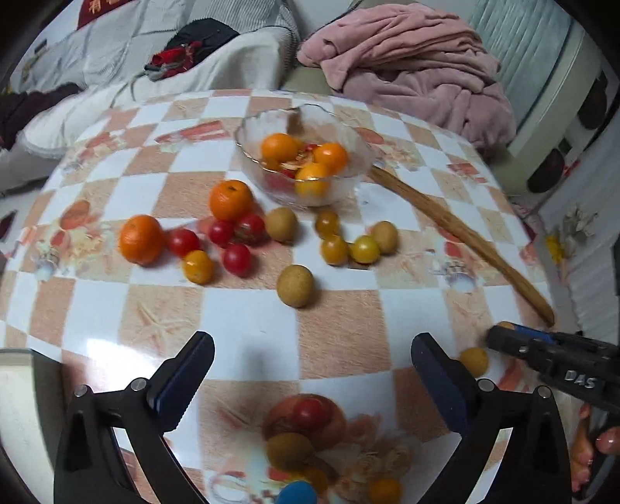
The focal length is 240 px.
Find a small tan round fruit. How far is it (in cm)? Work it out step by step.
Pixel: (295, 280)
Edges: (289, 305), (302, 266)
Size in the image = sqrt((302 - 289)^2 + (305 - 266)^2) = 41 px
Actual size ≈ 2.7 cm
Distance = focal length * actual size / size in the image = 240 * 2.7 / 41 = 15.8 cm
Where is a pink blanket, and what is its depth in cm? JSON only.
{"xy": [433, 76], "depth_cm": 44.7}
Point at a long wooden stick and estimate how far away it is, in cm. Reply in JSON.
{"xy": [450, 223], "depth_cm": 23.2}
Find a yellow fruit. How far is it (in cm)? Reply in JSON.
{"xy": [474, 359], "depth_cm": 14.6}
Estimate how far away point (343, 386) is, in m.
0.14
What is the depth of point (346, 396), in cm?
13.9
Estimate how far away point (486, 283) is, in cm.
21.2
